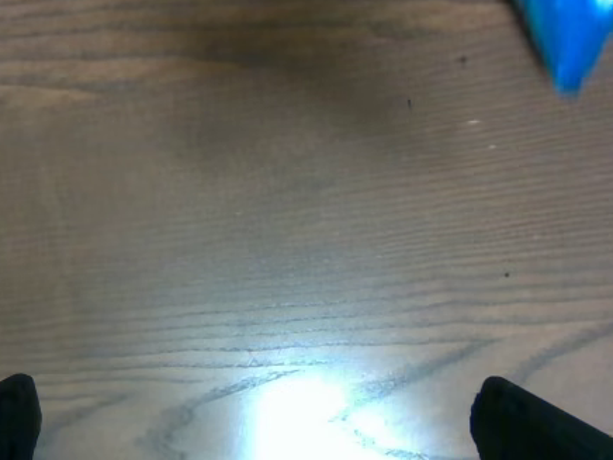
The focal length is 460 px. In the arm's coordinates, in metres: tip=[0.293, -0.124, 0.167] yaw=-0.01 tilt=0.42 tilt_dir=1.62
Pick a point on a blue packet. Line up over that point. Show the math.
Blue packet: at (575, 16)
Going straight down, the gripper lands at: (259, 287)
Error right in the picture ≈ 0.167 m
Error up in the picture ≈ 0.149 m
Picture right, in the arm's axes = (cos(yaw), sin(yaw)) = (cos(-0.01), sin(-0.01)) = (1.000, -0.010)
Picture up, in the arm's axes = (-sin(yaw), cos(yaw)) = (0.010, 1.000)
Move = error right × picture right + error up × picture up = 0.167 × (1.000, -0.010) + 0.149 × (0.010, 1.000) = (0.168, 0.147) m
Target = tip + move = (0.293, -0.124) + (0.168, 0.147) = (0.461, 0.023) m
Distance to move = √(0.168² + 0.147²) = 0.223 m
Lined up before the move (within 0.02 m)? 0.223 ≥ 0.02, so no
